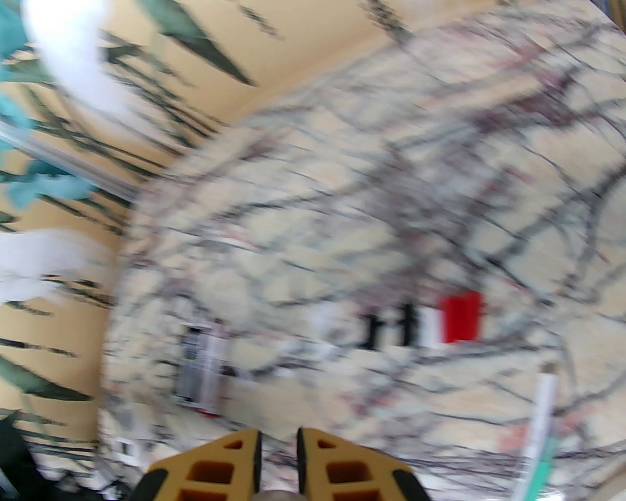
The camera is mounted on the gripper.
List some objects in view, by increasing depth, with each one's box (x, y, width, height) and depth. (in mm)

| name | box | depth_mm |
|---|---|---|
| red and white block | [420, 291, 63, 58] | 224 |
| white plastic part | [113, 437, 31, 31] | 450 |

